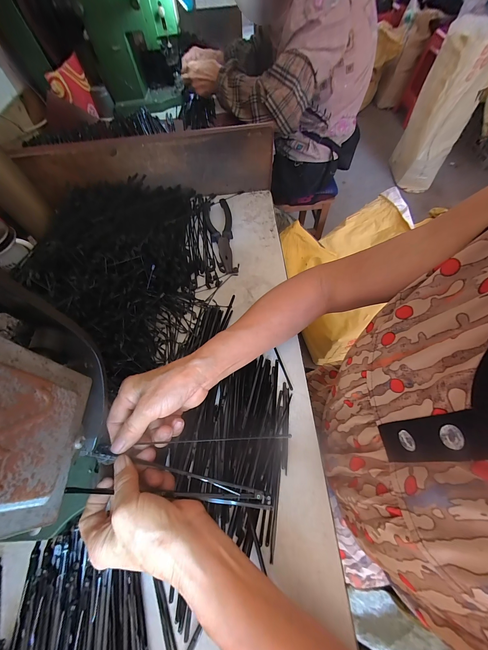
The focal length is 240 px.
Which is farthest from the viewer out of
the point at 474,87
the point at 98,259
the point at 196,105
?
the point at 474,87

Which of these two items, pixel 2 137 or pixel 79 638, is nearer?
pixel 79 638

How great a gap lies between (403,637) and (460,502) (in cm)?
41.9

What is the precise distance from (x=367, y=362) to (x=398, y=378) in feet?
0.12

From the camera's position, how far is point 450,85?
1.24 metres

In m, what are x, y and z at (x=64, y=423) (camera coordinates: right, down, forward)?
(-0.115, 0.063, 0.156)

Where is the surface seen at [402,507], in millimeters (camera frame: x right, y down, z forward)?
(121, 139, 185)

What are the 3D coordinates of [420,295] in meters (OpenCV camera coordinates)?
(0.152, -0.025, 0.210)

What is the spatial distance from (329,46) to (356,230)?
0.52 meters

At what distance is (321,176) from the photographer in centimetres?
85.9

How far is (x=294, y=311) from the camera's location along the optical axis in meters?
0.30

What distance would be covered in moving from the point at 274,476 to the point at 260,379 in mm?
114

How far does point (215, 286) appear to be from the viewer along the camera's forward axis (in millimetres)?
410

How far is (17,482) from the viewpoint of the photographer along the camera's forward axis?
122 mm

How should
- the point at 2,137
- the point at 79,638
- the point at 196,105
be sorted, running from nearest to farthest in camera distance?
the point at 79,638 → the point at 2,137 → the point at 196,105

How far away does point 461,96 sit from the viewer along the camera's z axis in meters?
1.25

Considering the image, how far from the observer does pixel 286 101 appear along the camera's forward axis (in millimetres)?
607

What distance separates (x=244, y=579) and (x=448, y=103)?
6.656 ft

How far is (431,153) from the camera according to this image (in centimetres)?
148.6

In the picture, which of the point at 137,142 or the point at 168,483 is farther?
the point at 137,142

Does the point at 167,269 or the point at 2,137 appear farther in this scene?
the point at 2,137

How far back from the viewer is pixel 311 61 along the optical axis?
1.898 feet

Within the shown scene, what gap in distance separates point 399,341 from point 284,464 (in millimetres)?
184
